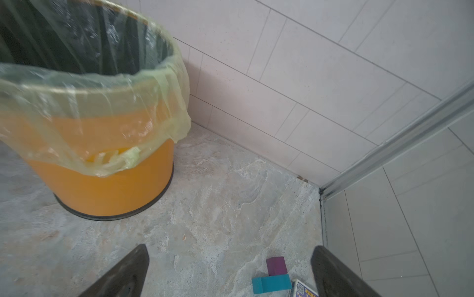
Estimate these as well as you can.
planar gripper move to the teal block seen at (271, 283): Right 81 mm, down 278 mm.
the purple block seen at (275, 265) sideways distance from gripper: Right 94 mm.
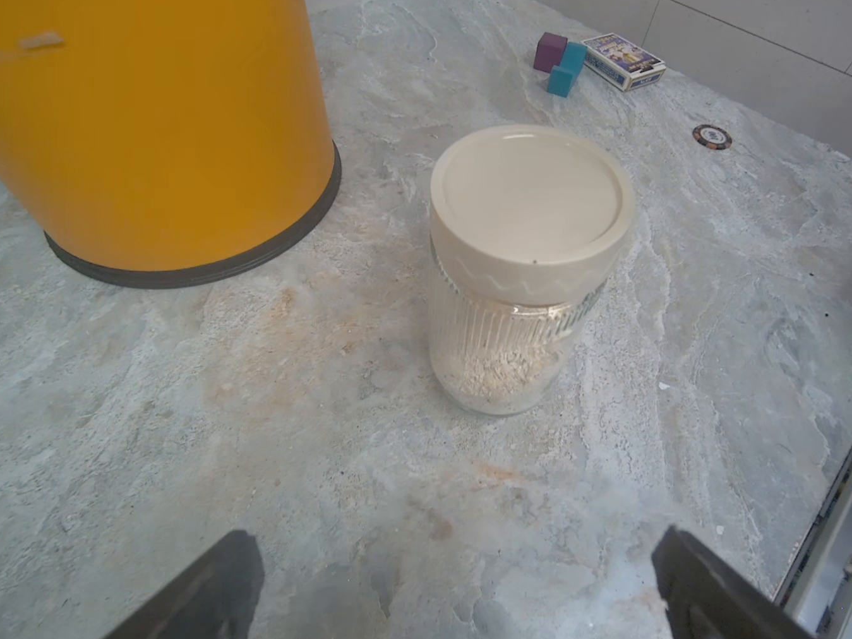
planar gripper move to the round cream lid seen at (528, 194): Right 26 mm, up 48 mm.
